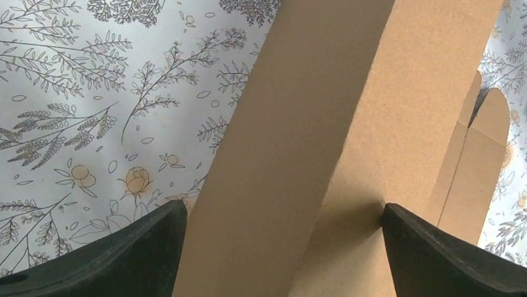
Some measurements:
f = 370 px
Is the box located at 348,122 sitting left or right of the fingertips?
right
How far away along the pointing direction is the box located at 348,122 from the gripper fingertips? (in mm) No need to be exact. Number only.
23
